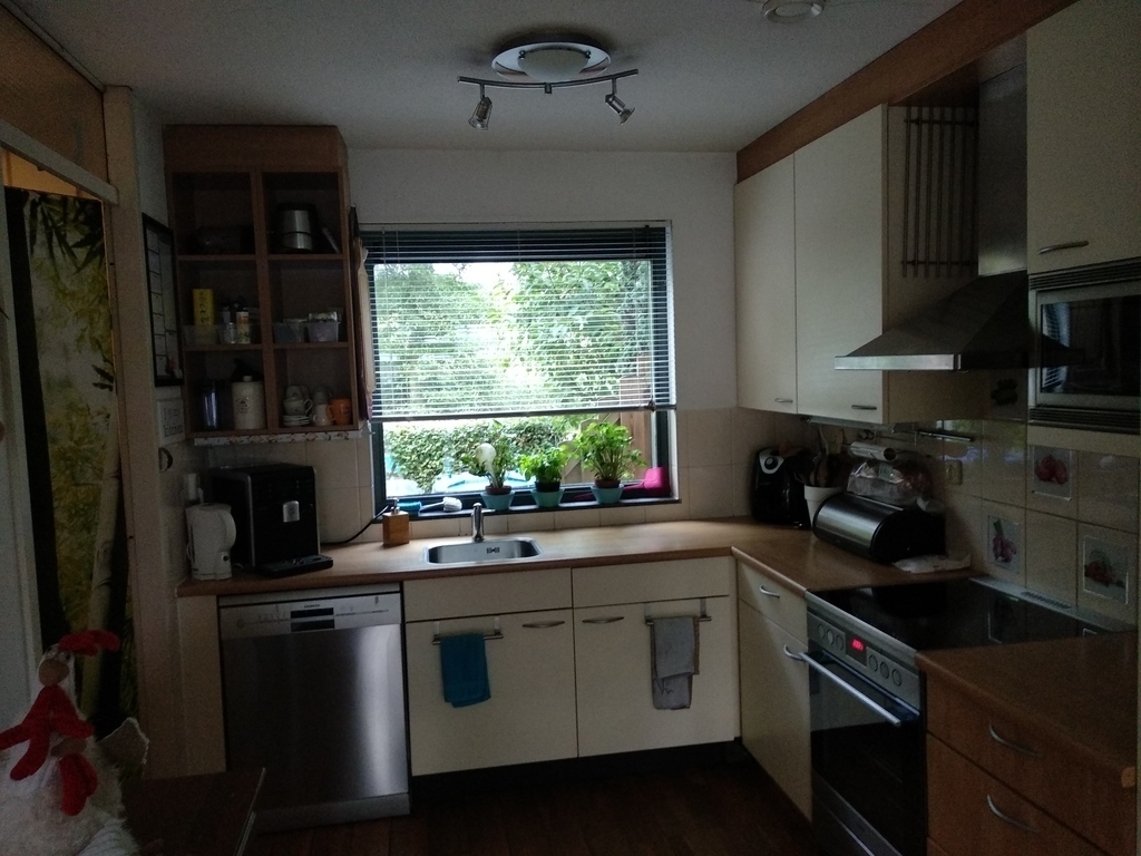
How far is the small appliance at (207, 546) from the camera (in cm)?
298.7
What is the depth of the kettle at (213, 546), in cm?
298.7
